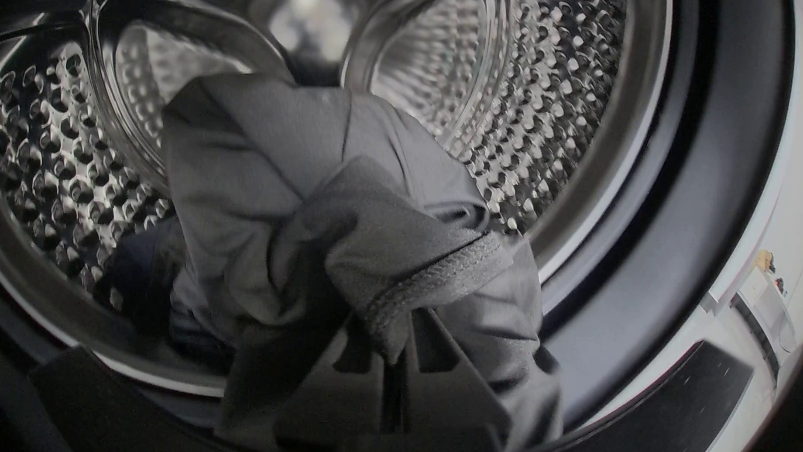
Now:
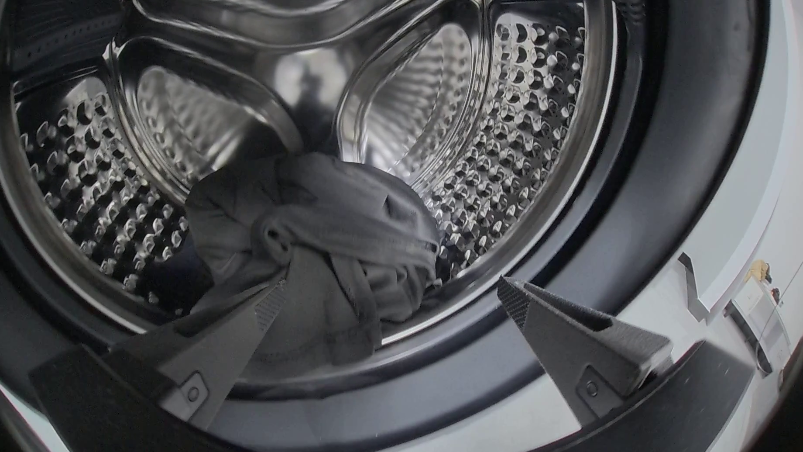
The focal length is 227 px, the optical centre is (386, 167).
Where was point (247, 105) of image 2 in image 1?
[238, 59]
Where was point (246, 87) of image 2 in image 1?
[239, 38]
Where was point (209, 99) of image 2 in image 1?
[196, 56]
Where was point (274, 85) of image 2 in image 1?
[269, 31]
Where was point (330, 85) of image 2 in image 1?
[334, 33]
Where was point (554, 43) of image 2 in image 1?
out of view
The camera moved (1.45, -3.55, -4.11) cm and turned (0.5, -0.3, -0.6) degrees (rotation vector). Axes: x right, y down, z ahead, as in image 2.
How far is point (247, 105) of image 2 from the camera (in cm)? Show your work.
Match in image 1: (238, 59)
Lens distortion: too large to triangulate
Depth by eye ≈ 21.7 cm
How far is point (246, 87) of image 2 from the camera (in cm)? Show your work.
Match in image 1: (239, 38)
Lens distortion: too large to triangulate
Depth by eye ≈ 20.6 cm
